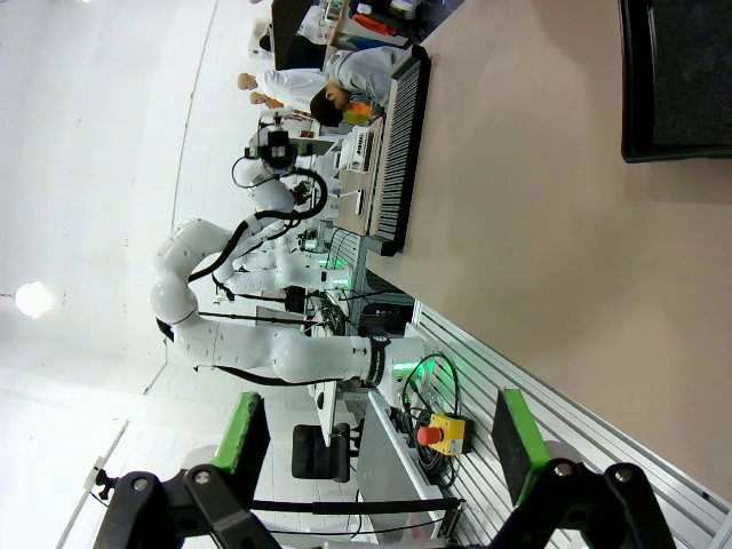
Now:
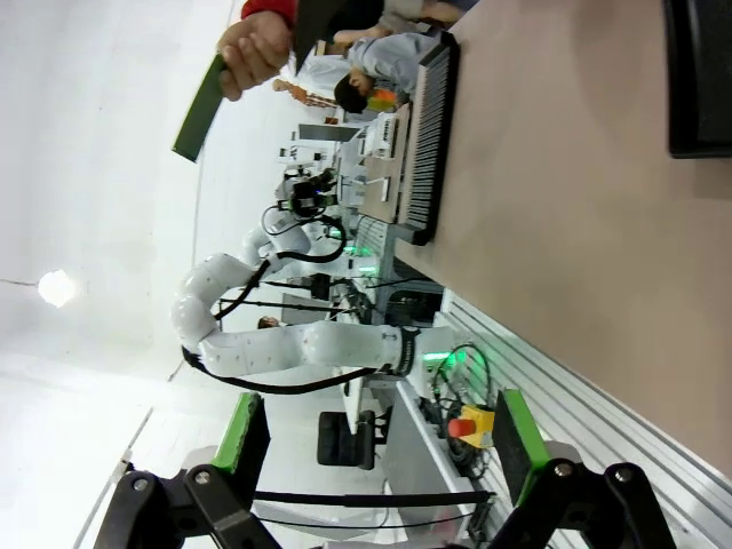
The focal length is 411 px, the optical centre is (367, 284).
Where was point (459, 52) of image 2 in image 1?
[429, 65]
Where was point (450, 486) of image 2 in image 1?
[420, 494]
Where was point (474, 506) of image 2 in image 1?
[443, 512]
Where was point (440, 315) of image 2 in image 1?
[411, 325]
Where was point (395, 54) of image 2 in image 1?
[370, 67]
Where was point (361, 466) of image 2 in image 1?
[336, 478]
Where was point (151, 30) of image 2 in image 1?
[132, 40]
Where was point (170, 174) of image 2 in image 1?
[146, 184]
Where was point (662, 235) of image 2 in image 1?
[618, 238]
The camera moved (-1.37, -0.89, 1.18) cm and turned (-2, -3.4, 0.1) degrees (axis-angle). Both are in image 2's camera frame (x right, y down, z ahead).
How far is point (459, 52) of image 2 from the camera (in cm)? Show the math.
Match in image 1: (429, 65)
Lens distortion: too large to triangulate
Estimated depth ≈ 77.9 cm
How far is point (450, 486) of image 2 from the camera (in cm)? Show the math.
Match in image 1: (420, 494)
Lens distortion: too large to triangulate
Estimated depth ≈ 84.1 cm
